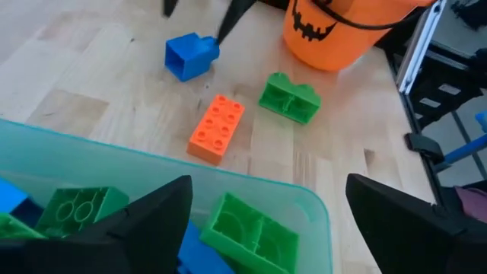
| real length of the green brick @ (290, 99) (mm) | 62 |
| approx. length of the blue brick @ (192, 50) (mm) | 61 |
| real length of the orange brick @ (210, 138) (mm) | 64 |
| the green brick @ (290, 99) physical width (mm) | 37 |
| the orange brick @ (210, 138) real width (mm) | 31 |
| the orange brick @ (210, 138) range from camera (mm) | 217 |
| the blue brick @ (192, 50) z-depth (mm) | 251 |
